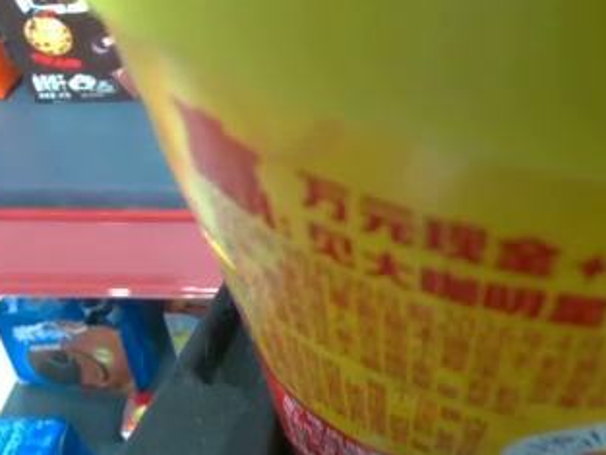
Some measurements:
> Which is further off, the surface at [10, 215] or the surface at [47, 413]?
the surface at [47, 413]
> What's the z-distance of the surface at [90, 275] from the camera?
30.3 cm
> What's the camera's distance to the surface at [76, 60]?
32.9 cm
> Of the two, the surface at [111, 430] and the surface at [64, 252], which one is farther back?
the surface at [111, 430]
> Estimate how far from the lens the surface at [30, 428] is.
58.9 cm
> How much distance lies between the surface at [47, 413] and the surface at [64, 252], point to point?
42.4 cm
